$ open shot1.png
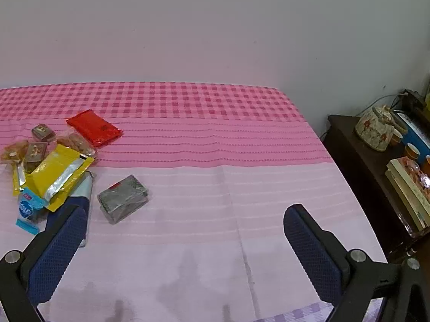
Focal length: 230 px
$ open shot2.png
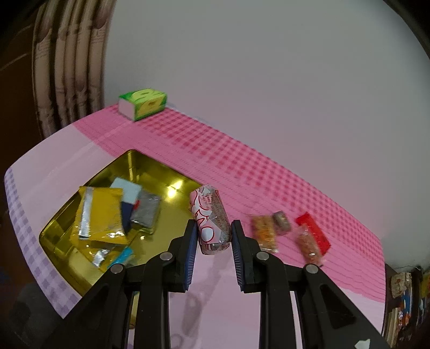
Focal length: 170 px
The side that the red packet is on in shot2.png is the right.
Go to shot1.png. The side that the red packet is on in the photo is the left.
